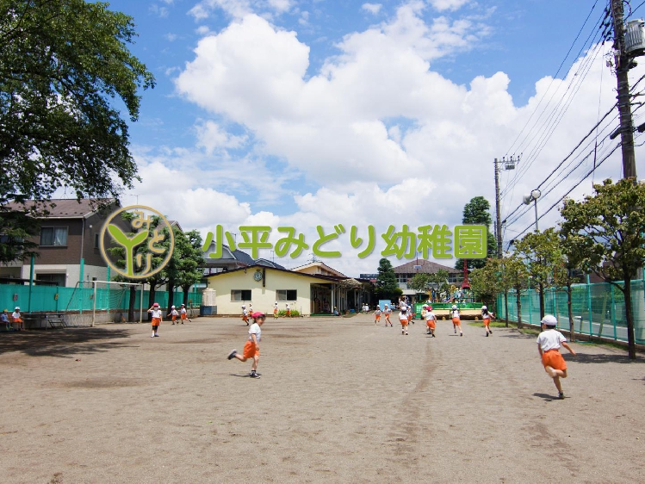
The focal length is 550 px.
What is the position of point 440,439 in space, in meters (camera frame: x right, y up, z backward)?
(1.33, -2.24, -6.31)

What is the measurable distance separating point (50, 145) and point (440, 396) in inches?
627

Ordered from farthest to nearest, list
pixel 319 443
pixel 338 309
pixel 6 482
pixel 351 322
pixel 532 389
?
pixel 338 309 → pixel 351 322 → pixel 532 389 → pixel 319 443 → pixel 6 482

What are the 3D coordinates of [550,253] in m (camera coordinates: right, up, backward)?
(9.03, -0.46, -22.19)

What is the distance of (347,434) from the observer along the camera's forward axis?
6.53 meters

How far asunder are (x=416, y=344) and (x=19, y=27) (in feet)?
53.1

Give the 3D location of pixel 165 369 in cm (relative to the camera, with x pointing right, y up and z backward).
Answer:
(-360, -292, -1262)

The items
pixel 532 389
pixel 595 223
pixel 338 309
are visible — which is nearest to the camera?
pixel 532 389

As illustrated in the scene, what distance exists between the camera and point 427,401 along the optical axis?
8689mm

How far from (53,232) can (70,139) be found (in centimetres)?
2097

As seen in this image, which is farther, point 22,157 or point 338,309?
point 338,309

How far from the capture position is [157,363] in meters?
13.6

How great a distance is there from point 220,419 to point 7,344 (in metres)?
14.1

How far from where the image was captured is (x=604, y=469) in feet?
17.1

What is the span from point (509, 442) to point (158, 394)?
5.63m

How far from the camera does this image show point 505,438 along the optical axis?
6.37 m

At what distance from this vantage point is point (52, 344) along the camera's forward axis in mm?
18196

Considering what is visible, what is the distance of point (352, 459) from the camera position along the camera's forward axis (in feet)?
18.1

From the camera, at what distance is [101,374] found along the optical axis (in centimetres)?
1173

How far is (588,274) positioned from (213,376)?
1132 cm

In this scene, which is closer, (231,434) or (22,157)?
(231,434)

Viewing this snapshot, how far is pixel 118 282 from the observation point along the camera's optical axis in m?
35.2
